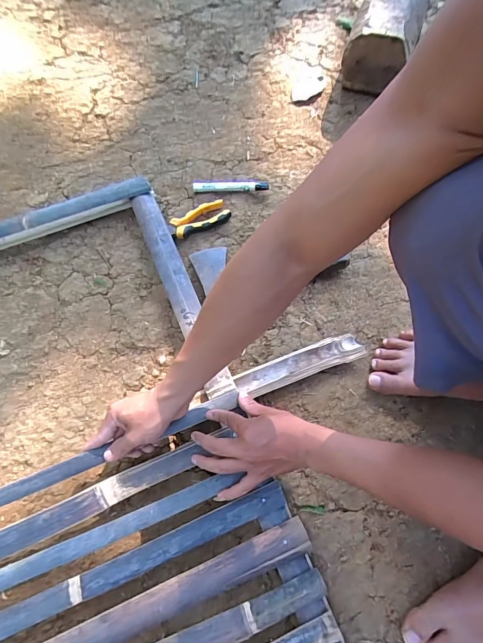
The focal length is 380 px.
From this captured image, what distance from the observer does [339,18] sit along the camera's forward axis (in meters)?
0.938

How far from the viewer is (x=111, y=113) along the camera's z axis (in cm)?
82.5

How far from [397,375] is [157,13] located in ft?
3.335

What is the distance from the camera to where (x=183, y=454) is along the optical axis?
51.9 cm

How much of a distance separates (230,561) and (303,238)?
411mm

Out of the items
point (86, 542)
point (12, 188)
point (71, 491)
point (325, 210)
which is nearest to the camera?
point (325, 210)

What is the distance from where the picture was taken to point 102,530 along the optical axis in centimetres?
48.1

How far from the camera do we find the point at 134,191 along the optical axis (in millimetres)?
691

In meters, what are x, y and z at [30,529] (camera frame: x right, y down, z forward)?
(-0.277, 0.275, 0.486)

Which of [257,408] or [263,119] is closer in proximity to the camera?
[257,408]

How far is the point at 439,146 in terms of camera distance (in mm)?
236

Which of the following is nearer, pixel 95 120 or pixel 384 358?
pixel 384 358

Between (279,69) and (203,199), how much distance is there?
38.4 centimetres

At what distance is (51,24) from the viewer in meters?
0.946

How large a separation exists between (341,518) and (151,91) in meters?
0.911

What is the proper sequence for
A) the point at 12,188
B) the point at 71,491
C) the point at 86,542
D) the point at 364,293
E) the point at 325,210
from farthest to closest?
the point at 12,188 → the point at 364,293 → the point at 71,491 → the point at 86,542 → the point at 325,210

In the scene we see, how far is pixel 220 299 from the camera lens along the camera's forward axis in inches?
15.86

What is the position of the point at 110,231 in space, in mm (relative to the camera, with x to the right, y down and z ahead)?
(-238, -163, 707)

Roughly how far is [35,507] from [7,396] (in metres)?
0.178

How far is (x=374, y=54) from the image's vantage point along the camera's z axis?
2.490 feet

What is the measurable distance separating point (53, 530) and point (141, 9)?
3.709ft

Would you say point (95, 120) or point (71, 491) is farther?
point (95, 120)

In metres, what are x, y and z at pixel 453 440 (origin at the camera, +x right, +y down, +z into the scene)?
(0.319, 0.179, 0.548)
